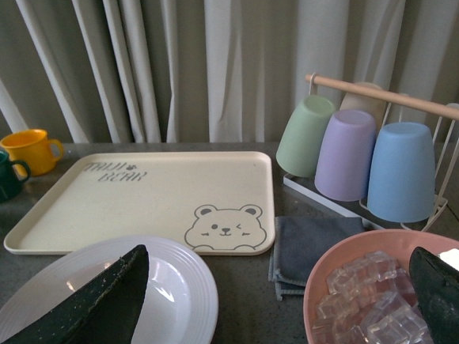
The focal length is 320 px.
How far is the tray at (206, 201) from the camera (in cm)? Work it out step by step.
Actual span ≈ 38.3 cm
Edges: (36, 203), (273, 203)
Apparent span = 273 − 36 = 237 px
Distance = focal length × actual span ÷ apparent span = 320 × 38.3 ÷ 237 = 51.7 cm
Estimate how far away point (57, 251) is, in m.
0.421
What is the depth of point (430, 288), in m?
0.089
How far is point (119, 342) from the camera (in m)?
0.082
